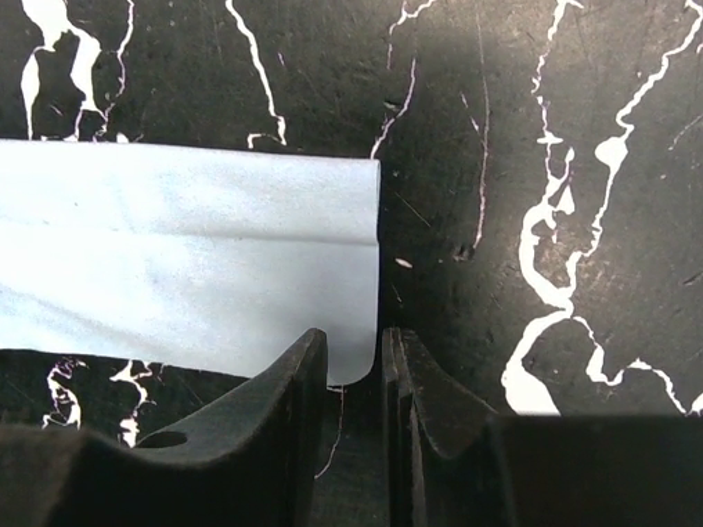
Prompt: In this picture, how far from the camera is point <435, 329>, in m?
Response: around 0.148 metres

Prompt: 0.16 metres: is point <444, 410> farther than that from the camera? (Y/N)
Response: N

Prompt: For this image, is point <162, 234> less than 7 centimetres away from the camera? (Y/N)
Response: N

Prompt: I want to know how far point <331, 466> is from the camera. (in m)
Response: around 0.170 metres

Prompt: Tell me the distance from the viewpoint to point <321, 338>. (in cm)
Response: around 14.0 centimetres

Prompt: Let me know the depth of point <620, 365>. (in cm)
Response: around 14.3 centimetres

